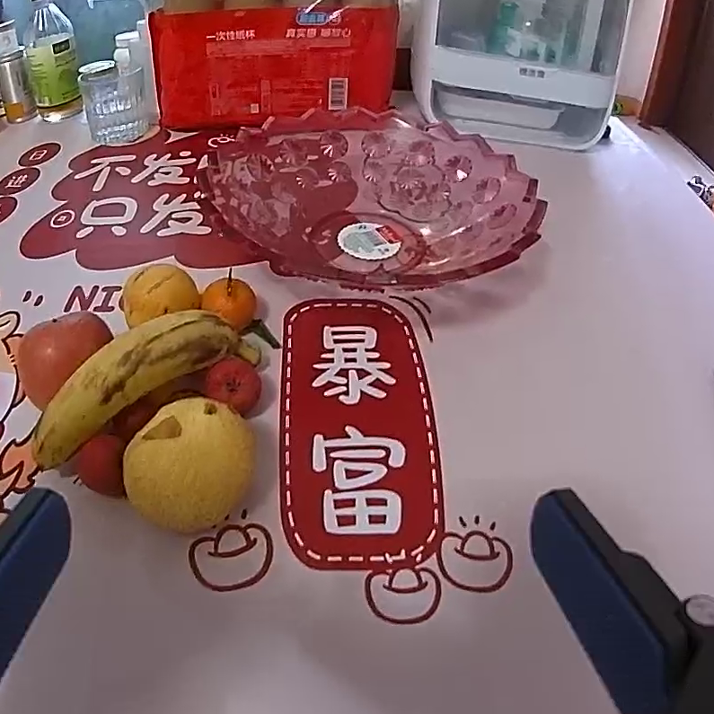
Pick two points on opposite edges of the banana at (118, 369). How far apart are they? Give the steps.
Real size ~ 3.6 cm
Edge pixels: (103, 345), (138, 399)
Apparent size = sqrt((138 - 103)**2 + (399 - 345)**2) = 64 px
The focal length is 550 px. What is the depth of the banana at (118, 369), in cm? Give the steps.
Distance = focal length * real size / apparent size = 550 * 3.6 / 64 = 30.9 cm
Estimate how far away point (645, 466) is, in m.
0.304
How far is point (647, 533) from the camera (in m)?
0.271
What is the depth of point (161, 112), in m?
0.629
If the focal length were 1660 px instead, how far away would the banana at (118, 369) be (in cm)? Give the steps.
Distance = focal length * real size / apparent size = 1660 * 3.6 / 64 = 93.4 cm
